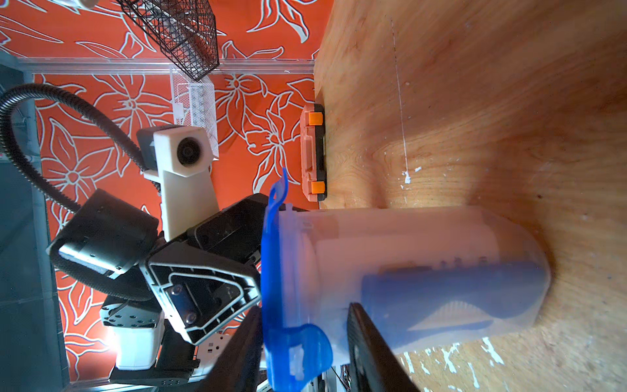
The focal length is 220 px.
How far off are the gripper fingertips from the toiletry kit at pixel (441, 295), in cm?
6.4
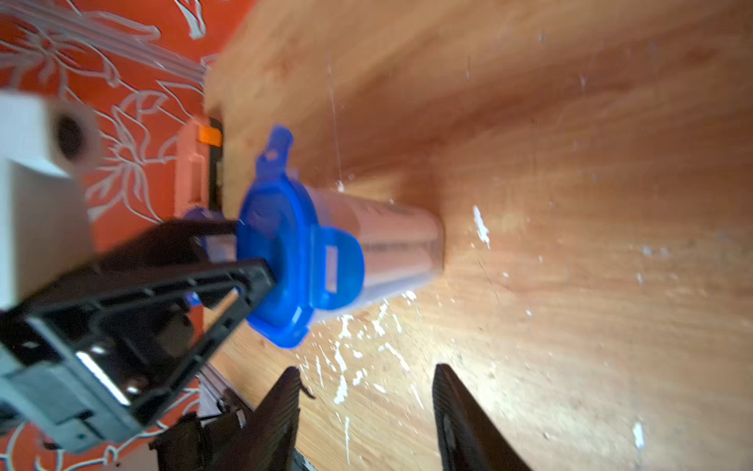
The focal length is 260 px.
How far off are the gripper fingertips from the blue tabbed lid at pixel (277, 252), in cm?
7.3
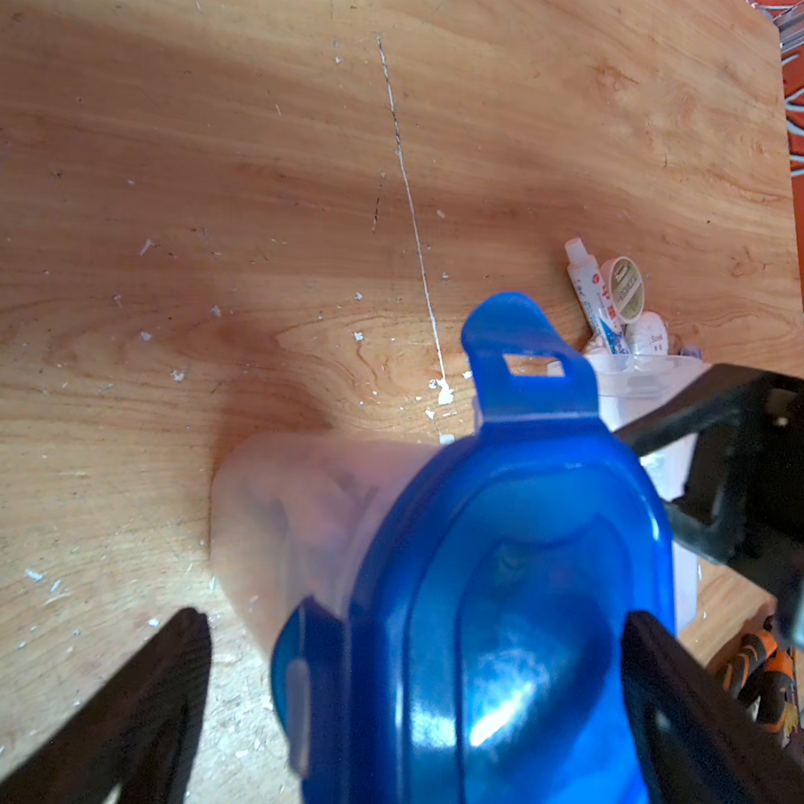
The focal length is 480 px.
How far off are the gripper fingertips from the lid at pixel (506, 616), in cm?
2.0
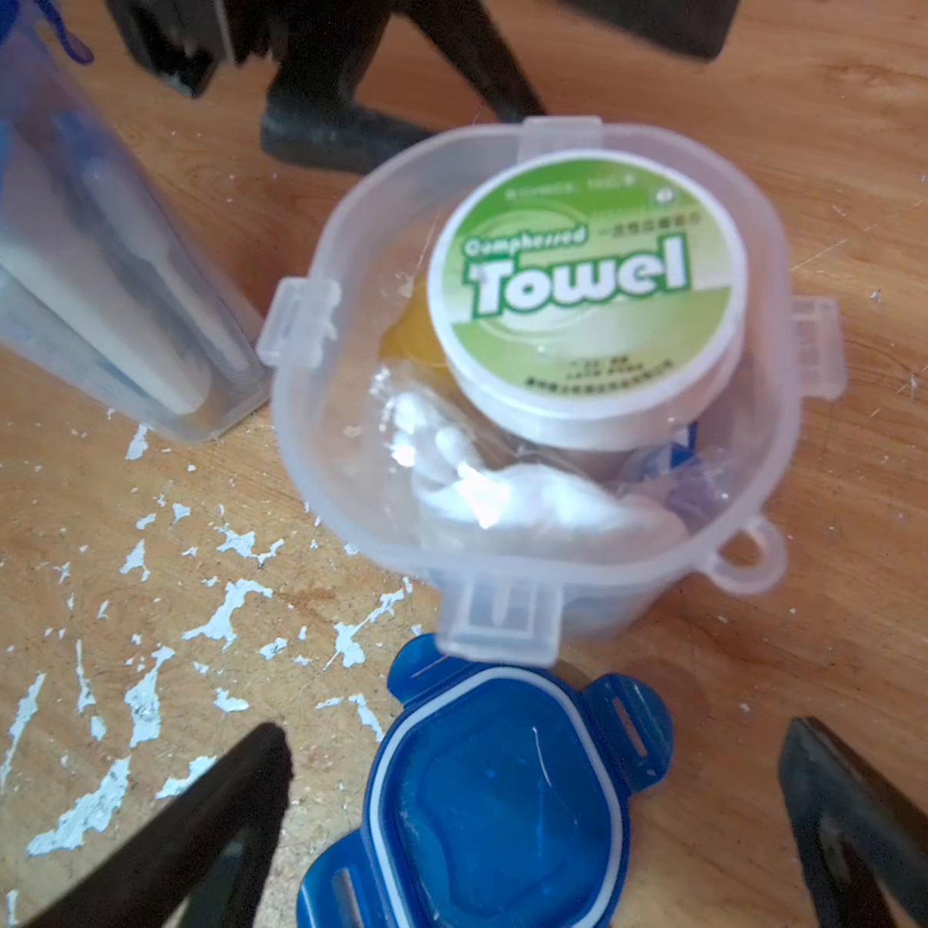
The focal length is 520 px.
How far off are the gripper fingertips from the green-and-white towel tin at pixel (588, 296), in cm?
7.7
